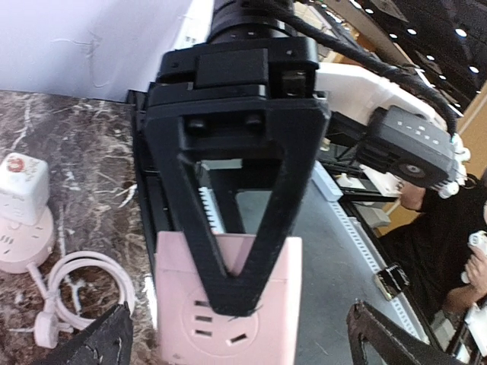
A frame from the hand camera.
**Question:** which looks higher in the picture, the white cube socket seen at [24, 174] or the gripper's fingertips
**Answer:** the white cube socket seen at [24, 174]

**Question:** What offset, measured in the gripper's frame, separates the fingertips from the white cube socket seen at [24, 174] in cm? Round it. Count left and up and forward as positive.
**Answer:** [23, 1, 14]

